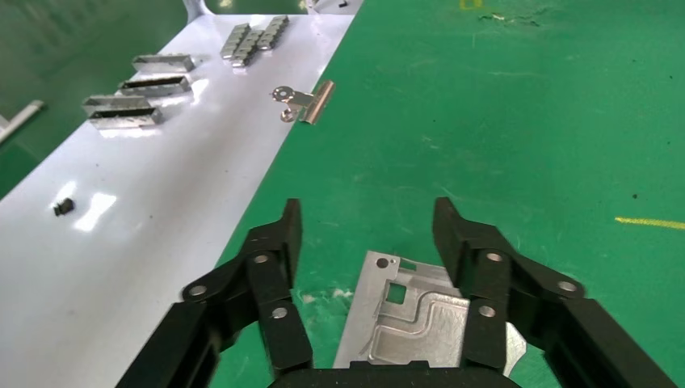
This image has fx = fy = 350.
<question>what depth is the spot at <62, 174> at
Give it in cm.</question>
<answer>About 53.0cm.</answer>
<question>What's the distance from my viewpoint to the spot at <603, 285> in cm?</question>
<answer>25.3cm, roughly.</answer>
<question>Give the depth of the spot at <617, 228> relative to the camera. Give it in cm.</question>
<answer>The spot at <617, 228> sits about 27.6cm away.</answer>
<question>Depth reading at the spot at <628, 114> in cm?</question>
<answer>34.2cm or so.</answer>
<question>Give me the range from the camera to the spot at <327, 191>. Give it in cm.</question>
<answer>33.4cm from the camera.</answer>
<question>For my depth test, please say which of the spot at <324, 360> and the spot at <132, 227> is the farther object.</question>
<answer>The spot at <132, 227> is further away.</answer>
